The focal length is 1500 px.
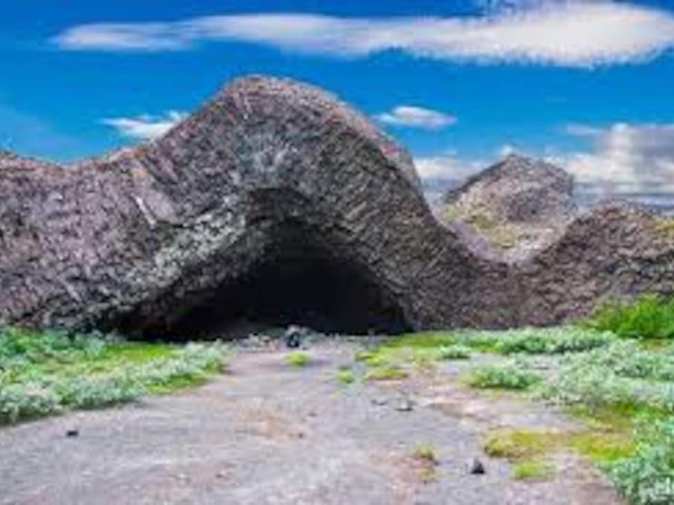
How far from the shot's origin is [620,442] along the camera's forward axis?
58.9ft

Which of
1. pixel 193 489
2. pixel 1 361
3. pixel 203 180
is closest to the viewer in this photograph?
pixel 193 489

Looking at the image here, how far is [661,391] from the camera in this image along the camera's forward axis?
2088 cm

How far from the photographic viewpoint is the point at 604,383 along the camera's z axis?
848 inches

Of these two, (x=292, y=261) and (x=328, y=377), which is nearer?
(x=328, y=377)

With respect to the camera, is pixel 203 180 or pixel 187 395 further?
pixel 203 180

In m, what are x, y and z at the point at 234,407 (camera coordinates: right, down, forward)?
(-1.61, 2.44, 23.69)

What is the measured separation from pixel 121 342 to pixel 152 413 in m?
17.6

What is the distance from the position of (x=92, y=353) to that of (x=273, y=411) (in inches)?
485

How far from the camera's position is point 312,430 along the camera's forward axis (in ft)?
68.7

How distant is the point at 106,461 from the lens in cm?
1809

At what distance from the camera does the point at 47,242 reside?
1586 inches

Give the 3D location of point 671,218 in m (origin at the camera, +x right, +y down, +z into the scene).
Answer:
(10.78, -1.10, 48.18)

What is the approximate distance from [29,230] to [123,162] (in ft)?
11.9

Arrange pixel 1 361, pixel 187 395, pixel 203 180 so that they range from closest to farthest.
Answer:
pixel 187 395 → pixel 1 361 → pixel 203 180

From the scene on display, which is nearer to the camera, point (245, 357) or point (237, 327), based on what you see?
point (245, 357)

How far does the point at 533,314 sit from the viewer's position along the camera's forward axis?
4610 centimetres

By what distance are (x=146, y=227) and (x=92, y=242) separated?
5.34ft

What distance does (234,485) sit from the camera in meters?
16.3

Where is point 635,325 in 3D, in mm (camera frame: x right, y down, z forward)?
(6941, 1701, 34719)

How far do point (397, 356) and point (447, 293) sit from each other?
44.3ft

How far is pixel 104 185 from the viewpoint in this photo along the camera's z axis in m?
41.8

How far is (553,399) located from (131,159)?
23.2 m
